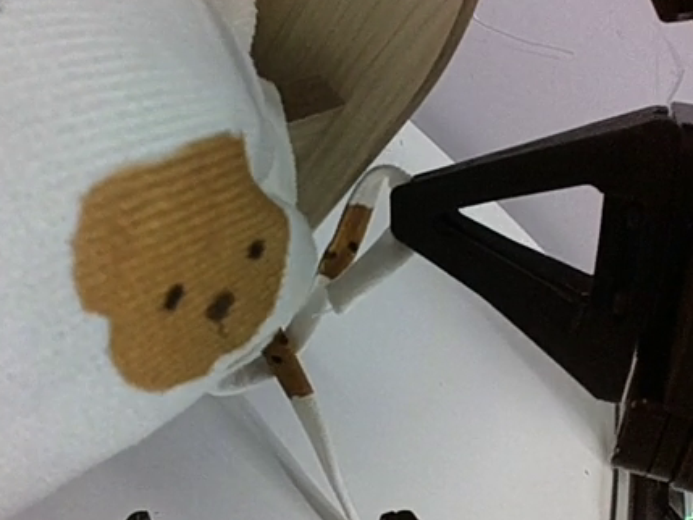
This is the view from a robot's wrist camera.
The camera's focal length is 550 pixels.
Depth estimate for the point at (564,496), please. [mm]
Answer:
About 314 millimeters
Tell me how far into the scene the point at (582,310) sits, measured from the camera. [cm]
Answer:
About 12.3 centimeters
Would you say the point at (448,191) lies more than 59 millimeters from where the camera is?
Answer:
Yes
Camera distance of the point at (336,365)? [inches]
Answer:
About 10.5 inches
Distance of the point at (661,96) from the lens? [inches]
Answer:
About 17.2 inches
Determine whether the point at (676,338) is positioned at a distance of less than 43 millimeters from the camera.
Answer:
No
